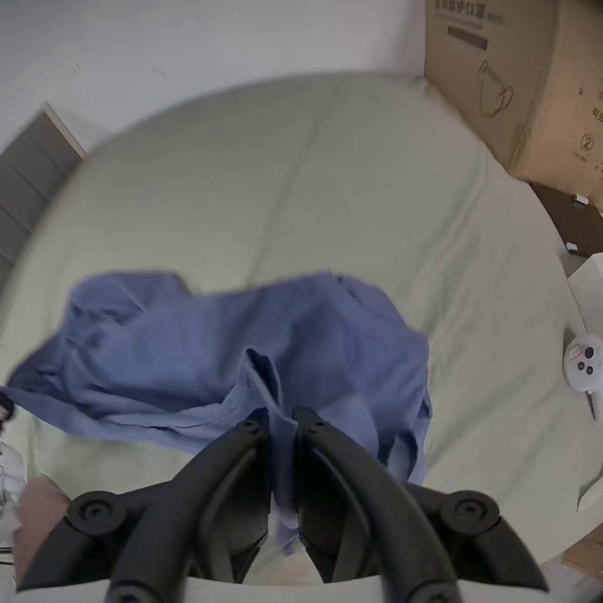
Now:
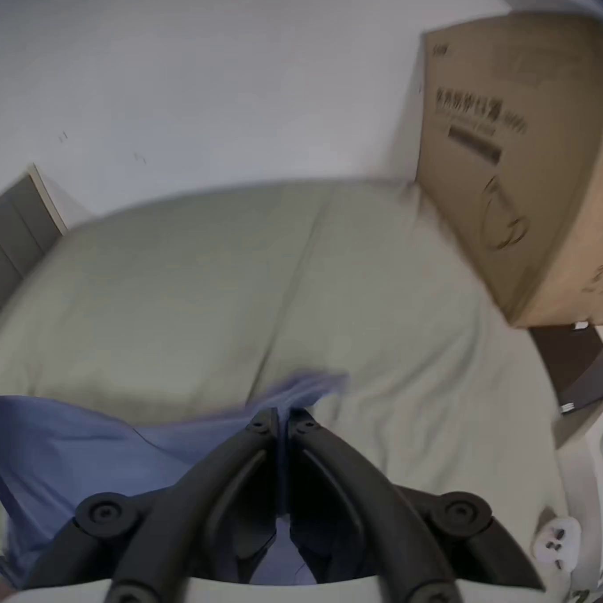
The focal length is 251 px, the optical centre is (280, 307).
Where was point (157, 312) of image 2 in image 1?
[196, 166]
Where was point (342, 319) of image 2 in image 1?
[359, 151]
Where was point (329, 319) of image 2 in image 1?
[347, 151]
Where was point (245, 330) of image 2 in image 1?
[277, 162]
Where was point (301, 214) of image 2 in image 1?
[317, 93]
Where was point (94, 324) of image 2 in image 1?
[135, 192]
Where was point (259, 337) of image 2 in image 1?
[289, 164]
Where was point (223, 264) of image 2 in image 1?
[252, 128]
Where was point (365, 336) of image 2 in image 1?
[379, 160]
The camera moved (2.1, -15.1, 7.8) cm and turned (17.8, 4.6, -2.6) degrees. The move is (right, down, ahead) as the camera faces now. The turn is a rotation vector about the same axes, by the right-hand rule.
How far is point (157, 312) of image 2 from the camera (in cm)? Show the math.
Match in image 1: (196, 166)
Lens distortion: too large to triangulate
Depth ≈ 40.4 cm
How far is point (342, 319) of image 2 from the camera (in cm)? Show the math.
Match in image 1: (359, 151)
Lens distortion: too large to triangulate
Depth ≈ 35.1 cm
